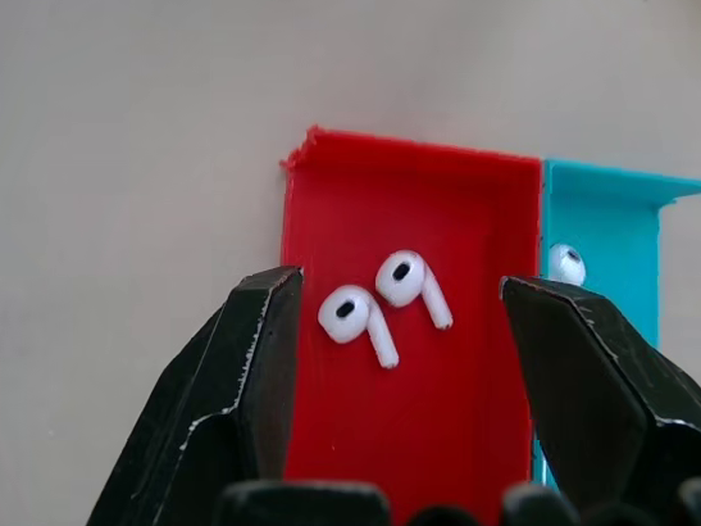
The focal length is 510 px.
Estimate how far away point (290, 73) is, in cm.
17.1
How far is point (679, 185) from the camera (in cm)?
17.9
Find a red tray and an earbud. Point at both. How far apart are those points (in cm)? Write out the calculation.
Red tray: at (354, 220), depth ≈ 16.8 cm
Earbud: at (405, 277), depth ≈ 16.3 cm
Gap in the image plane ≈ 2.5 cm
Depth gap = 16.8 − 16.3 = 0.5 cm
Straight-line distance = √(gap in the image plane² + depth gap²) = √(2.5² + 0.5²) = 2.5 cm
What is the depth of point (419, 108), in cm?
18.1
